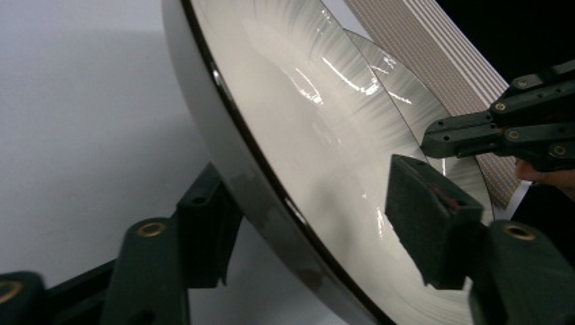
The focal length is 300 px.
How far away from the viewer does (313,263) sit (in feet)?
0.201

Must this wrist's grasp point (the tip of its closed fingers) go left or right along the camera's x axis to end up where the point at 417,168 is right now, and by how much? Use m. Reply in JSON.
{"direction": "right", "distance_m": 0.031}

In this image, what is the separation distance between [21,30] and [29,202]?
0.293ft

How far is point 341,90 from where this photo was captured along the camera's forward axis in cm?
20.0

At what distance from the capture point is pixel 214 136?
0.062m

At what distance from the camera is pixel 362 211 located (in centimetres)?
18.2

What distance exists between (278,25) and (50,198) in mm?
143

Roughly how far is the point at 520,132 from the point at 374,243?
10.9 centimetres

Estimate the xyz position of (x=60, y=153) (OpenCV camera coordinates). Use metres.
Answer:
(-0.095, -0.004, 0.123)

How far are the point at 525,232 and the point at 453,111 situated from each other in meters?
0.306

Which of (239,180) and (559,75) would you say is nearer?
(239,180)

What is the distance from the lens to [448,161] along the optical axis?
21.7cm

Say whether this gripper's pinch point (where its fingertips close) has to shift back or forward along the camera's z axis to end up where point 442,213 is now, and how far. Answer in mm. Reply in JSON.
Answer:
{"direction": "back", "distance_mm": 41}

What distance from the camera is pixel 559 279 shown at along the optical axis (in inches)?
2.13

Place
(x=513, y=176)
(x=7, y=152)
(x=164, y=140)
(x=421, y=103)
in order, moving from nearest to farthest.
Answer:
(x=7, y=152)
(x=164, y=140)
(x=421, y=103)
(x=513, y=176)

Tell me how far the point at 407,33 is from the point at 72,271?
0.413 metres

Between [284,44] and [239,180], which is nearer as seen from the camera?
[239,180]

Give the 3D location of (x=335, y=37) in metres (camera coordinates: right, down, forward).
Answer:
(0.032, -0.084, 0.196)

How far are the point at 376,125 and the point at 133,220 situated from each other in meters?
0.160

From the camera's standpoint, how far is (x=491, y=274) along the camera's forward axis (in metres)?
0.062

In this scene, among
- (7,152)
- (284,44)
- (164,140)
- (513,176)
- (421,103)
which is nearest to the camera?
(7,152)

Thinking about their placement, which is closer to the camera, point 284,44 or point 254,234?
point 254,234

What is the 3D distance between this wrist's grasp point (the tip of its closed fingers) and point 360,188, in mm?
86

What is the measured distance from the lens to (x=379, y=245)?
17.2cm

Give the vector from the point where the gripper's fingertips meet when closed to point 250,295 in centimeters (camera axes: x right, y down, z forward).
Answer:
(-2.6, 5.2, 1.7)

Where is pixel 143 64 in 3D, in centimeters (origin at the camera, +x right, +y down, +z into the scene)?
(-8.1, -5.5, 16.4)

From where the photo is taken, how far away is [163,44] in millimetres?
178
